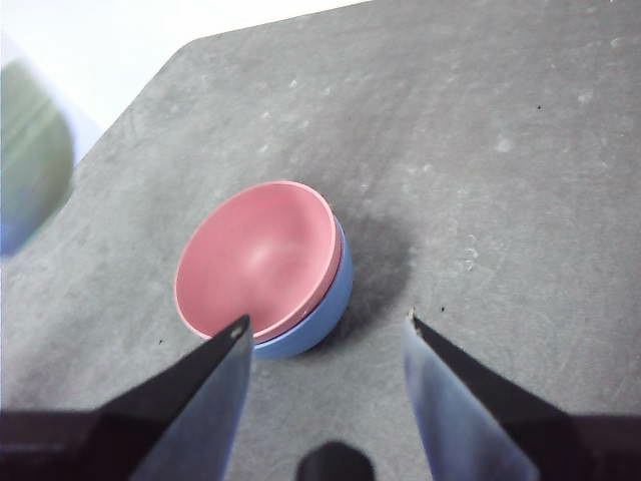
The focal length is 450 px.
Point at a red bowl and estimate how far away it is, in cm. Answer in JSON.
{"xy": [261, 260], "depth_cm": 44.5}
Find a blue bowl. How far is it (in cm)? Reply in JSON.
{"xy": [307, 333], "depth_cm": 34.4}
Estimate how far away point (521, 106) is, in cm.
46.0
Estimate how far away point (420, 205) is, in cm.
44.0
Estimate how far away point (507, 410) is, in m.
0.081
